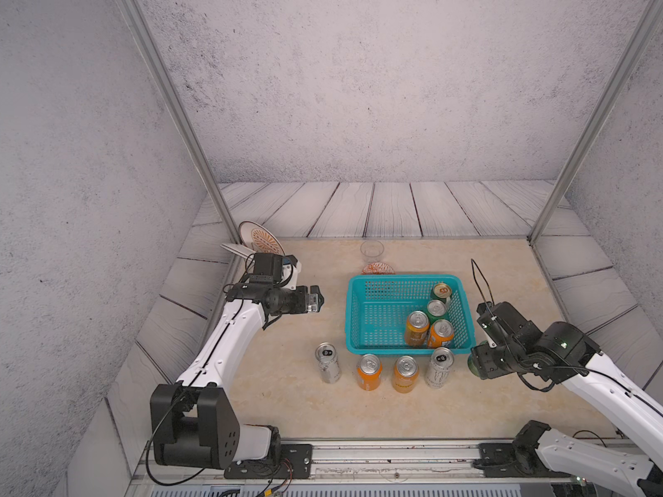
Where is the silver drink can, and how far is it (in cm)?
(326, 353), 77.9 cm
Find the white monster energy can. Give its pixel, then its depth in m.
(440, 366), 0.757 m
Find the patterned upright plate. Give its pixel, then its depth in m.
(253, 236), 1.059 m
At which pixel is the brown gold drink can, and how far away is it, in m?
(441, 291), 0.934 m
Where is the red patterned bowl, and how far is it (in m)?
(374, 268), 1.091 m
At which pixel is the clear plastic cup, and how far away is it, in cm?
(371, 250), 115.3 cm
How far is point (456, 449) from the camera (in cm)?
77.3
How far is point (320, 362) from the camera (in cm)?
77.3
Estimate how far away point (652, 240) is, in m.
0.749
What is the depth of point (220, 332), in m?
0.505
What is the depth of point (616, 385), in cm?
43.2
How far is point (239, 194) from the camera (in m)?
1.114
